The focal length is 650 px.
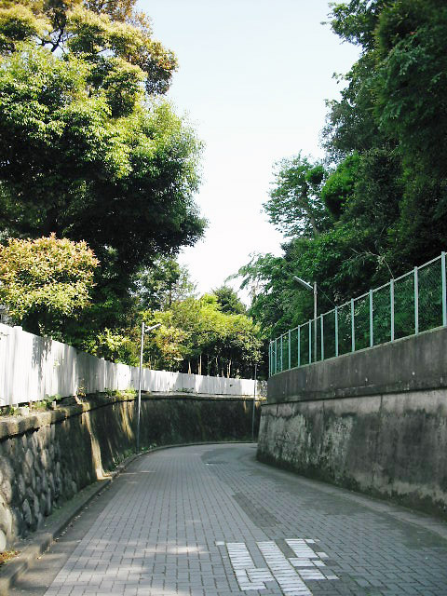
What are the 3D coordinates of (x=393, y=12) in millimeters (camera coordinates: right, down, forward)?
(3120, -5240, 11961)

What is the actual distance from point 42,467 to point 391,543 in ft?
17.8

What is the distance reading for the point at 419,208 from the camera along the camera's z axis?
2019 cm

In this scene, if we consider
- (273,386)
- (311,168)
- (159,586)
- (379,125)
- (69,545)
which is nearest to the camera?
(159,586)

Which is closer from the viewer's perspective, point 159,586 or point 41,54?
point 159,586

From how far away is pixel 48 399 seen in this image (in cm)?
1304

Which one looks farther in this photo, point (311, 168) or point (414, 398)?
point (311, 168)

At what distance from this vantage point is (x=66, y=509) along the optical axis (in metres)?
11.0

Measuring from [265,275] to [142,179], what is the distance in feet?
47.6

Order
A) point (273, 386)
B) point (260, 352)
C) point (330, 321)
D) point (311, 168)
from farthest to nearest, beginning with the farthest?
1. point (260, 352)
2. point (311, 168)
3. point (273, 386)
4. point (330, 321)

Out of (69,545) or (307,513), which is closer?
(69,545)

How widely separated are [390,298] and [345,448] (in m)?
4.25

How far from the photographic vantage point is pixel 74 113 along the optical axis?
71.9 ft

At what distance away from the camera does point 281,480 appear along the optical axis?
18.6 meters

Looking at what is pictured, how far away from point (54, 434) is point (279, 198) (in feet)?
117

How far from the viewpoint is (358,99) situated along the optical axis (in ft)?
89.2

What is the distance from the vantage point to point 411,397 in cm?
1294

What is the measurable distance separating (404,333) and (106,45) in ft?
64.2

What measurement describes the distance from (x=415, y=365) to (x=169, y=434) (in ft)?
110

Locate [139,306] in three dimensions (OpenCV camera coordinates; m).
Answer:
(-6.11, 0.64, 47.22)

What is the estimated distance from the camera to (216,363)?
225 feet

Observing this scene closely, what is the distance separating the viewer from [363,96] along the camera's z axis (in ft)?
84.6

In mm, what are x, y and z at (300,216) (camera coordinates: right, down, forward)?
(5322, -5644, 45125)
